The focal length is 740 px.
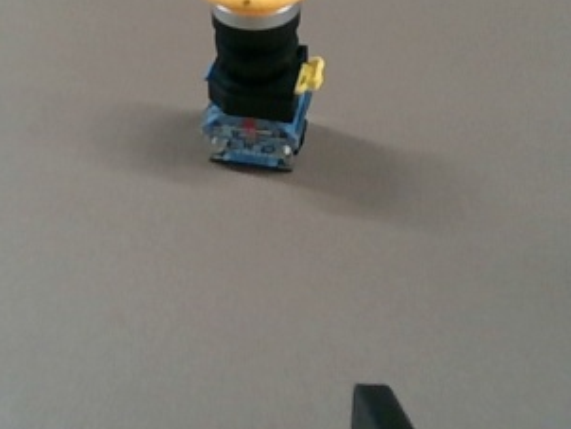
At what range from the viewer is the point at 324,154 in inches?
10.89

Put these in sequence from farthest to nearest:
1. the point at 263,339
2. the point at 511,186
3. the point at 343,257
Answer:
the point at 511,186 → the point at 343,257 → the point at 263,339

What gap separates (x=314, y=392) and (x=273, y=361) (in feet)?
0.048

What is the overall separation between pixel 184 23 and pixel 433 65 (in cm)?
11.3

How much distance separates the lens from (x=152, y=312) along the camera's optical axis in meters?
0.230

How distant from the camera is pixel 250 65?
0.237 m

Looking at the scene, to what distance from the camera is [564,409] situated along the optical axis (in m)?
0.213

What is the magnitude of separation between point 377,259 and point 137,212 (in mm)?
84

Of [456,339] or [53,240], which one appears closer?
[456,339]

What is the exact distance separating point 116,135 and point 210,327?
9.6 centimetres

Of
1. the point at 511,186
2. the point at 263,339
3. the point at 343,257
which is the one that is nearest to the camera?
the point at 263,339

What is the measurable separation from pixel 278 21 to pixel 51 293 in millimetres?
113

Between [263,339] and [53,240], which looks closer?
[263,339]

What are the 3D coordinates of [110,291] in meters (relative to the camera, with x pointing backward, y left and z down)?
(-0.234, 0.057, 0.025)

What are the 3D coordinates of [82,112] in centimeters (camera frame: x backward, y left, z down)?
(-29.2, 8.4, -4.2)

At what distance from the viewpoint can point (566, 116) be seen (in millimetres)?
290

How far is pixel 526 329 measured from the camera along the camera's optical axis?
0.749ft

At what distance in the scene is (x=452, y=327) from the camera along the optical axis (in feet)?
0.749

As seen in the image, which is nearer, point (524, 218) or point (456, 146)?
point (524, 218)

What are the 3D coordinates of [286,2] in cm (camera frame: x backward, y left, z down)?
(-21.7, 0.0, -6.4)

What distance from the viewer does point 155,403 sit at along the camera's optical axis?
0.210m

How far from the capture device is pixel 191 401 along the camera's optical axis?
8.30 inches

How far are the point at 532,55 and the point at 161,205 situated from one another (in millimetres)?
168
